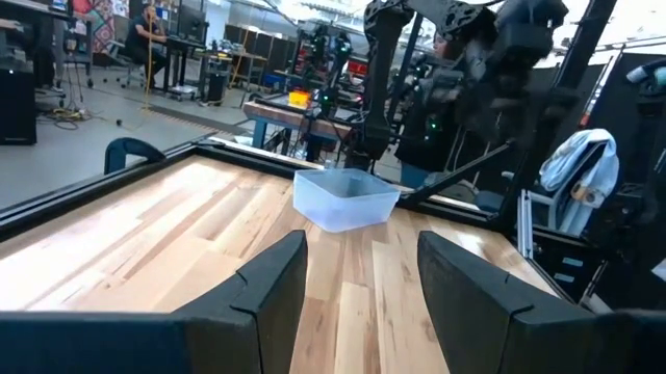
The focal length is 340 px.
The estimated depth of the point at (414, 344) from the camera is 361 mm.
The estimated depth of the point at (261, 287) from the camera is 67 mm.
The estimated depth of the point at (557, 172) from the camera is 2102 mm.
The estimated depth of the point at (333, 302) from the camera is 394 mm.
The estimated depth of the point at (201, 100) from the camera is 5242 mm.
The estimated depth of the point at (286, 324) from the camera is 78 mm.
